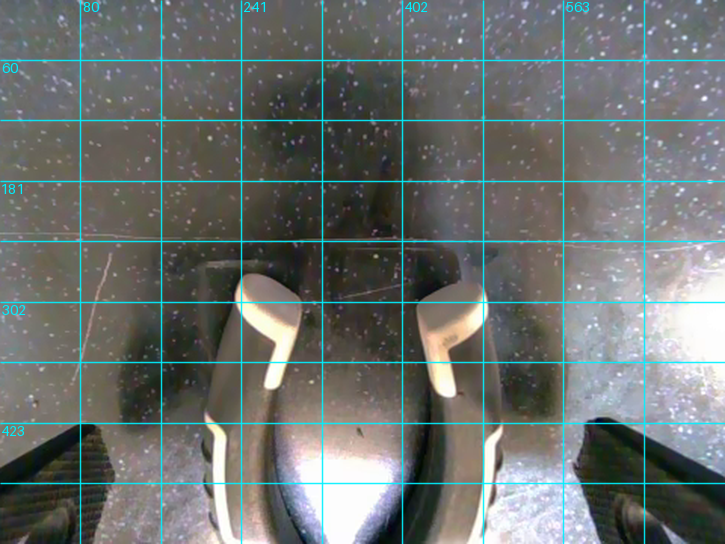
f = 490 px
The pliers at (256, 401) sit 83 millimetres from the camera.
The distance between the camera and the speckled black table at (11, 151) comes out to 82 millimetres.
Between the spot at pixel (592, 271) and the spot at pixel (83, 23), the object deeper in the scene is the spot at pixel (592, 271).
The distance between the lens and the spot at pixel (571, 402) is 107 millimetres.
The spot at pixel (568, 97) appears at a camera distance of 89 millimetres.
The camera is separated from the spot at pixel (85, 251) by 88 millimetres.
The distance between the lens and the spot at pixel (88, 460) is 87 millimetres.
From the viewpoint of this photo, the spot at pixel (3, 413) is 96 millimetres away.
